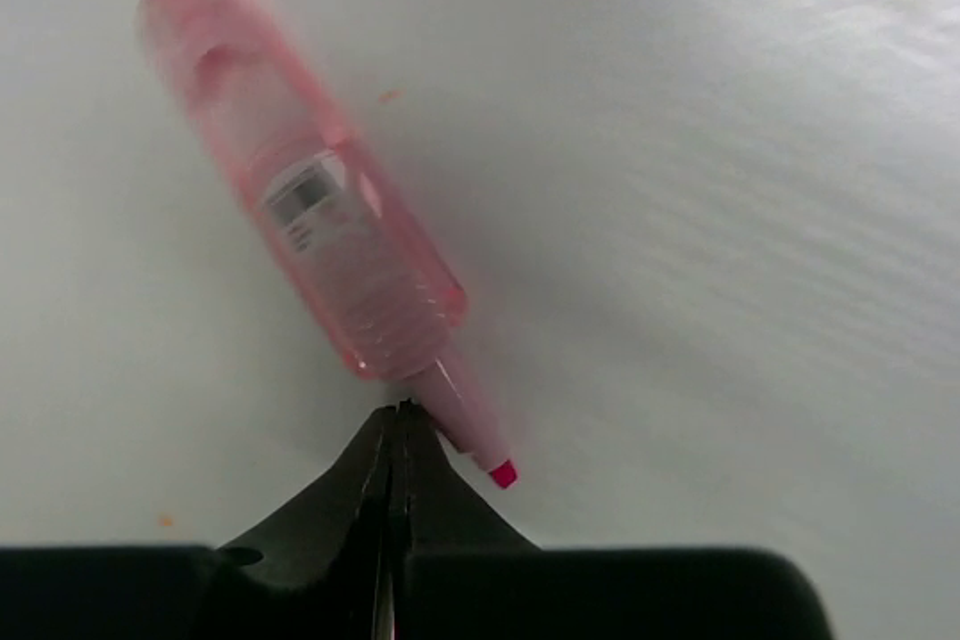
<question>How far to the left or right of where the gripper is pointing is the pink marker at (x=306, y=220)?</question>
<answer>left: 0.7 in</answer>
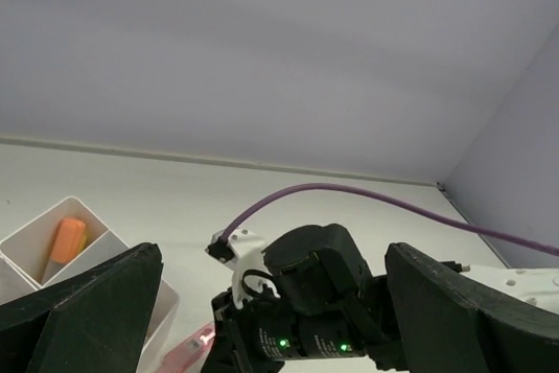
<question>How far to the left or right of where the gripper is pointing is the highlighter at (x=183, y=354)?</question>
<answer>left: 4.4 in</answer>
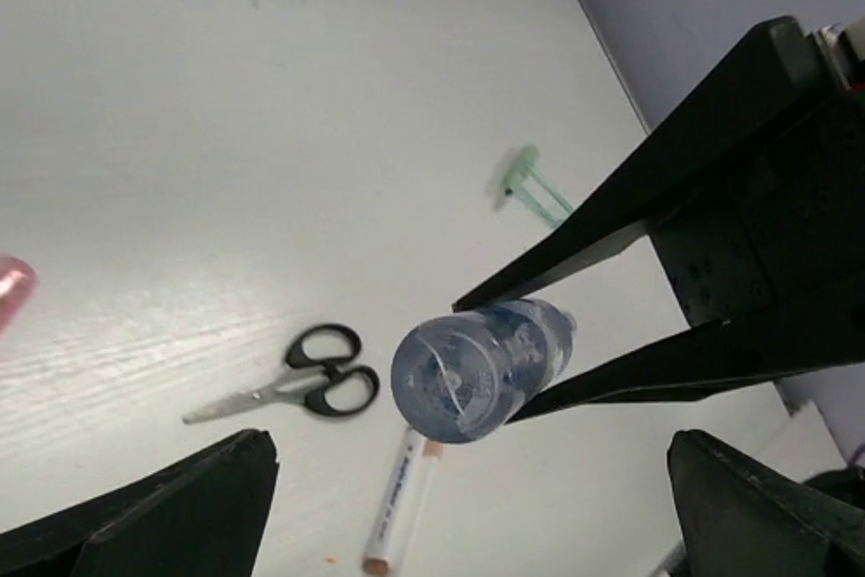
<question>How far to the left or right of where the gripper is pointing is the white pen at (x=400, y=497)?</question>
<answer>left: 2.0 in</answer>
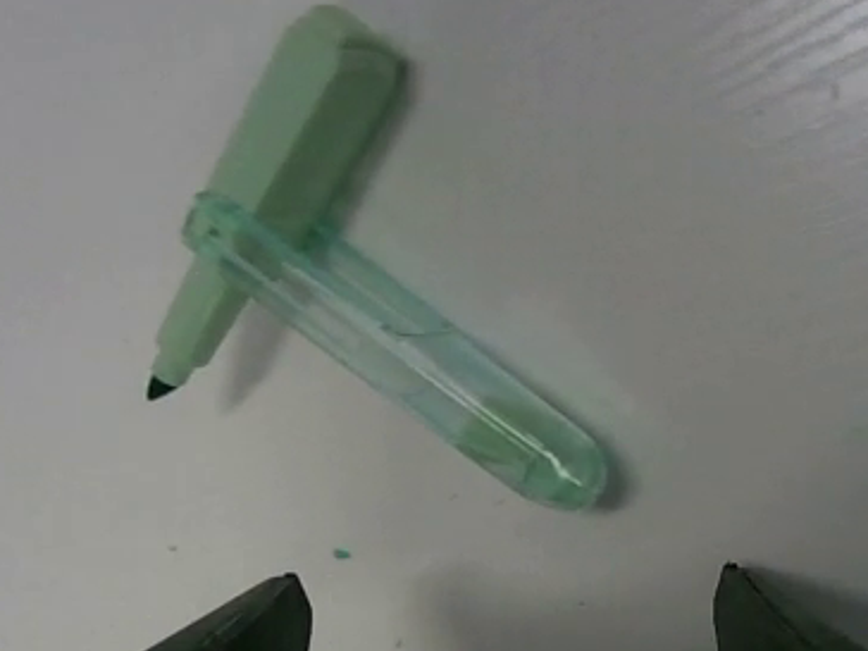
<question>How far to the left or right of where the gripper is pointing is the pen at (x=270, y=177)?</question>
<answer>left: 1.6 in</answer>
